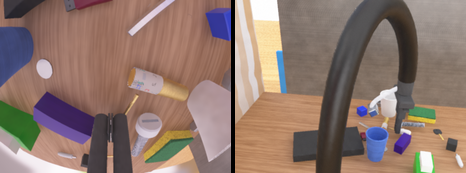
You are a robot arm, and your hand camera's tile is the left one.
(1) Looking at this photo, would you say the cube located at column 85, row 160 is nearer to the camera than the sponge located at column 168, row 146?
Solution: nope
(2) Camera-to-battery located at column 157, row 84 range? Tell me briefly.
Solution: Maybe 82 millimetres.
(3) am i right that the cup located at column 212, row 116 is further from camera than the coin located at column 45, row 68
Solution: nope
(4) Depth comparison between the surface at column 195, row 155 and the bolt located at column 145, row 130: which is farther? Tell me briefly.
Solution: Looks like the surface at column 195, row 155.
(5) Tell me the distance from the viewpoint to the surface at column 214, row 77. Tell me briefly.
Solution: Estimated at 96 millimetres.
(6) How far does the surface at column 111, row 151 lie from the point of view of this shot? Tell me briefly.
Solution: Maybe 181 millimetres.
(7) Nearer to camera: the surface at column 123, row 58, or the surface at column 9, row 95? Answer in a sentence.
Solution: It's the surface at column 123, row 58.
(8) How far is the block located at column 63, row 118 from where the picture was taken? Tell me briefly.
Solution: Around 96 millimetres.
